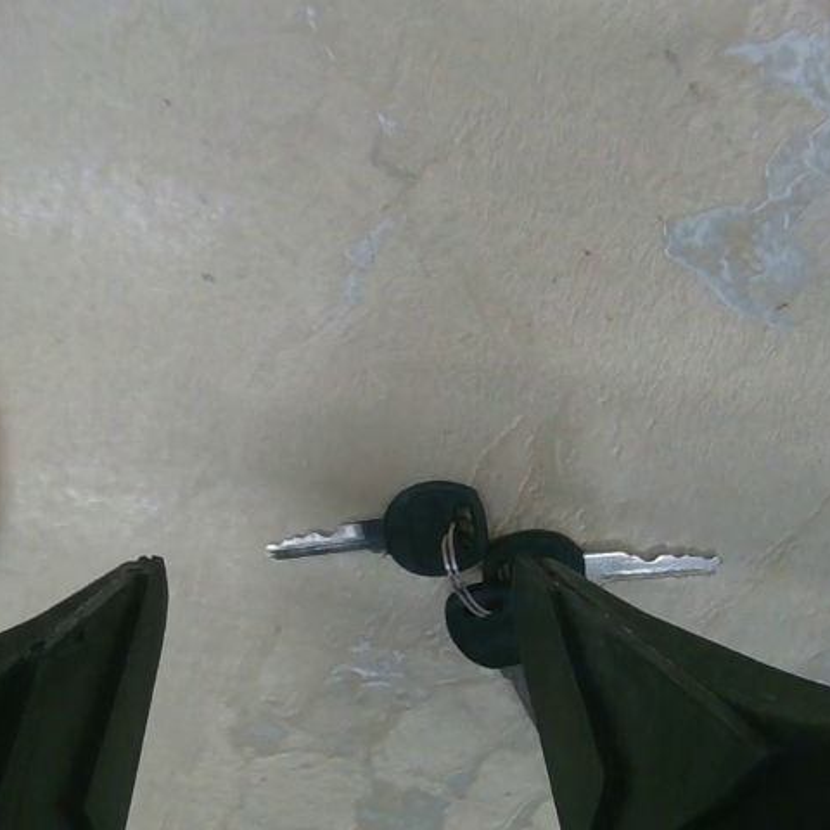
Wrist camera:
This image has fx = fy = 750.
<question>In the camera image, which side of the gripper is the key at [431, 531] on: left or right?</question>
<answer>Right</answer>
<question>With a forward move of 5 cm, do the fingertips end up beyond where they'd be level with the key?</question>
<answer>Yes</answer>
